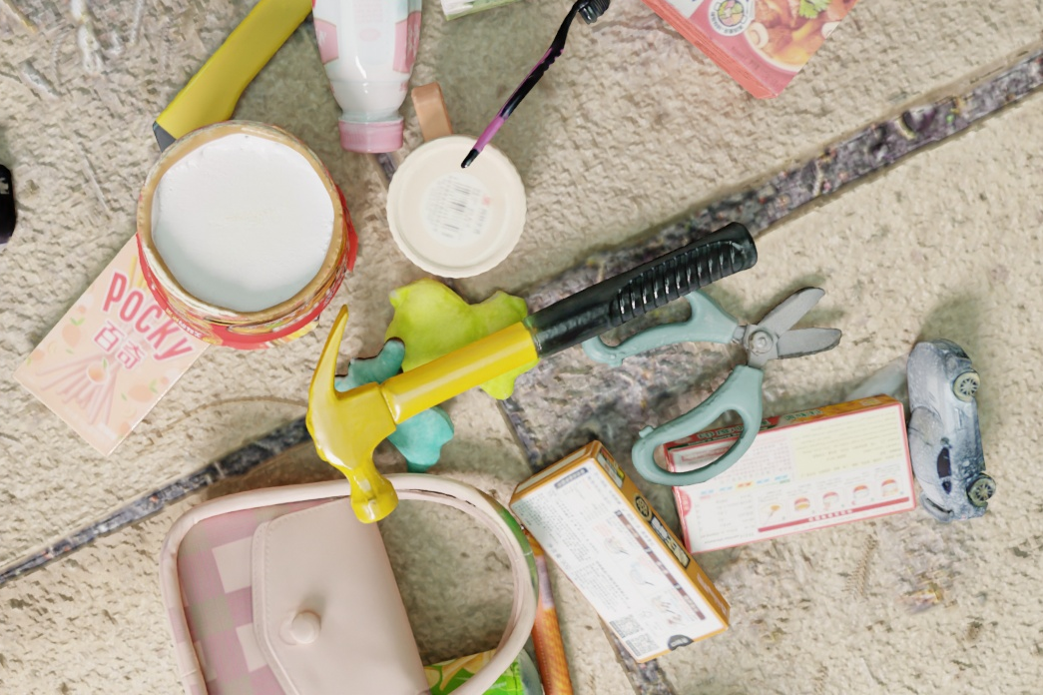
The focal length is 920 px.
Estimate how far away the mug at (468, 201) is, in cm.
54.9
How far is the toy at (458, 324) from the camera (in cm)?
60.6
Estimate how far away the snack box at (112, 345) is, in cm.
61.3
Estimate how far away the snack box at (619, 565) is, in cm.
62.2
